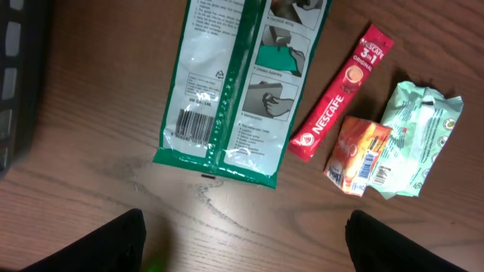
8 centimeters forward along the gripper axis — would that still leave it short of the green packet at pixel x=249, y=38? Yes or no?
=> yes
My fingers vs the red Nescafe stick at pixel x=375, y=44: how far apart, left to right?
=> right: 13.6 centimeters
Is the red Nescafe stick still farther away than 43 centimeters along the line the tool tip is pointing? Yes or no?
=> no
vertical offset of the red Nescafe stick from the tool axis in the gripper frame?
=> up: 4.6 centimeters
